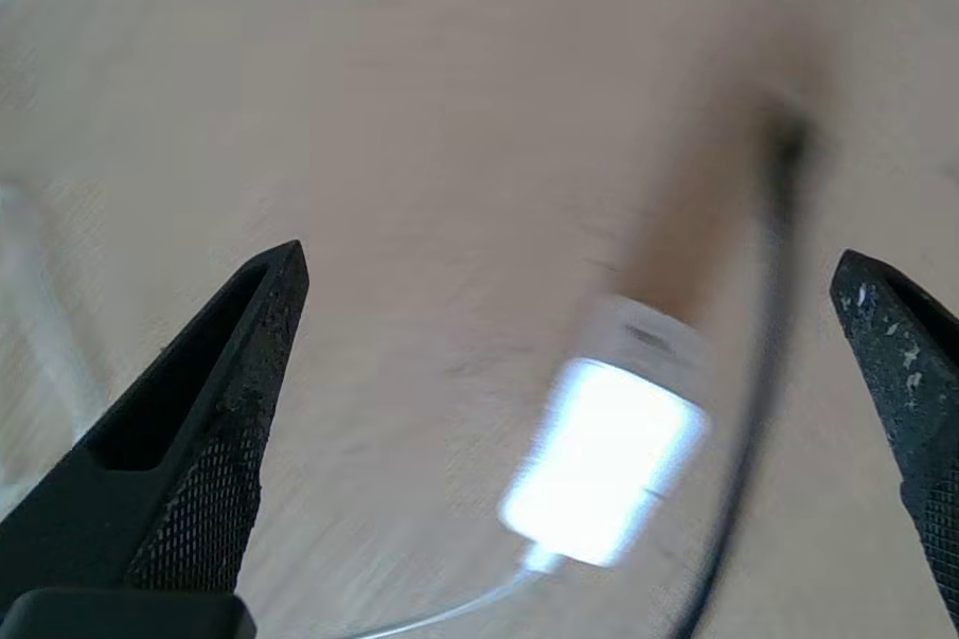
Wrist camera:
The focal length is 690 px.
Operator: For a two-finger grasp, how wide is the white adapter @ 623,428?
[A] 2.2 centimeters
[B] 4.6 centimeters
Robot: B
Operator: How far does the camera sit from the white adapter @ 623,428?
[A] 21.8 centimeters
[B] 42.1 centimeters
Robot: A
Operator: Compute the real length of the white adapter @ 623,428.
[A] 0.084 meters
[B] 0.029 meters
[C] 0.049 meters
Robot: A
